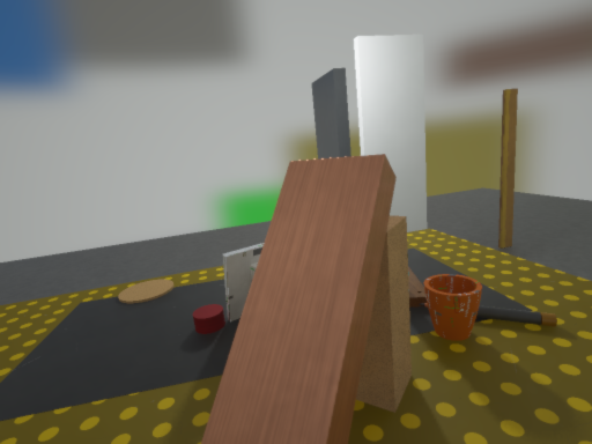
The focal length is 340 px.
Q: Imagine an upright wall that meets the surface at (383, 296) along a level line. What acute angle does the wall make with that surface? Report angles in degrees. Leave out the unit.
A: 0
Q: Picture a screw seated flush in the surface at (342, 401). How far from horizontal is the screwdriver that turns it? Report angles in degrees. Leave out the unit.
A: 0
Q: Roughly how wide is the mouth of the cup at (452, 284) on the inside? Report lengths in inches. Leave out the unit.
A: 1.9
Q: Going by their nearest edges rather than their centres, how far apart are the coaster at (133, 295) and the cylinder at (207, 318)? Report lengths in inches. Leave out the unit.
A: 5.5
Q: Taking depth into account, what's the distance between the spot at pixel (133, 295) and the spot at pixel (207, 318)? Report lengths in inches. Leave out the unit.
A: 8.4
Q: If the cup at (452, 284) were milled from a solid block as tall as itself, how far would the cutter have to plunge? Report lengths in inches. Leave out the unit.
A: 2.1
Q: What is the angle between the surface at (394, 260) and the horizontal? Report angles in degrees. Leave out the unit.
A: 90
